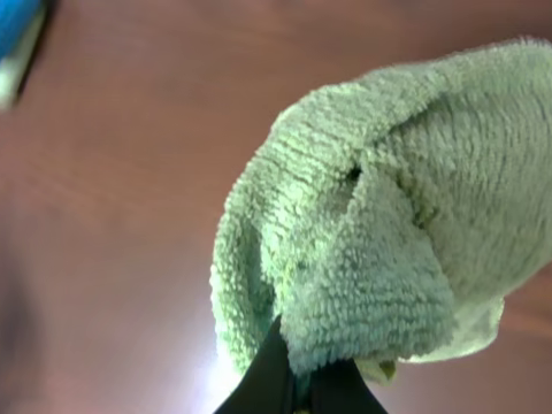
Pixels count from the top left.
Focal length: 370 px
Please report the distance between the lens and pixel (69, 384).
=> 15.2 inches
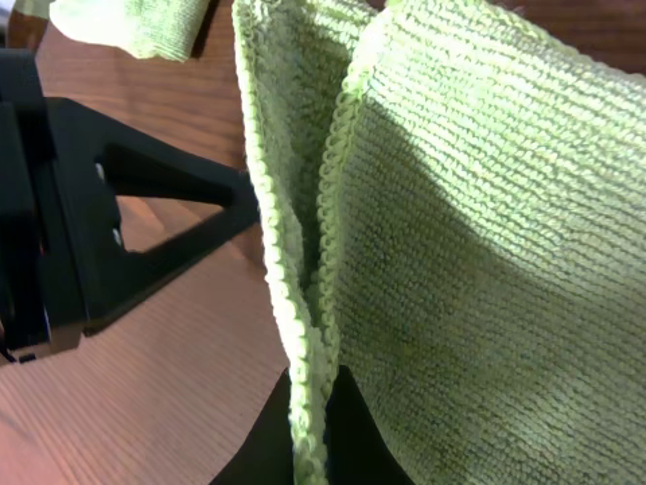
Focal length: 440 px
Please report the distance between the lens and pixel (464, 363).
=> 5.4 inches
